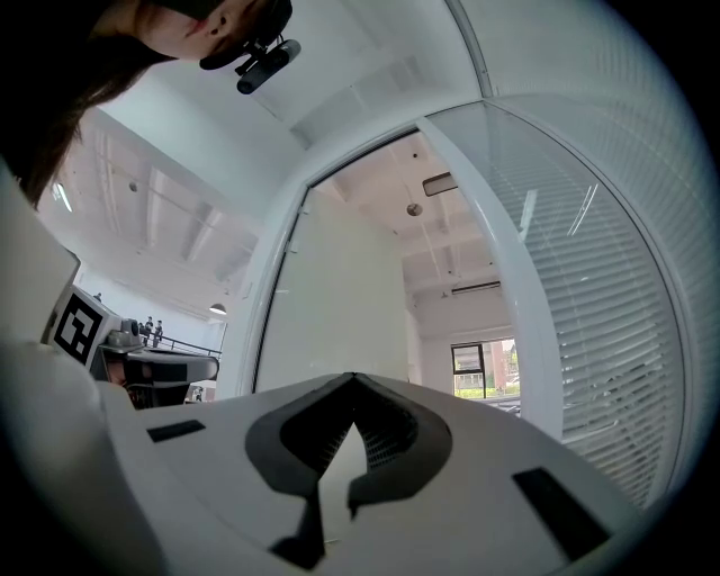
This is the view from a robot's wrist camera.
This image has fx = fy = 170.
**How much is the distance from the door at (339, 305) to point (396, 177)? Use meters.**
Roughly 2.28 m.

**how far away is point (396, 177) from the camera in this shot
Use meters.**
Somewhere near 2.24 m.

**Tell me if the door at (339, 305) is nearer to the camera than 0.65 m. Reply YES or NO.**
NO

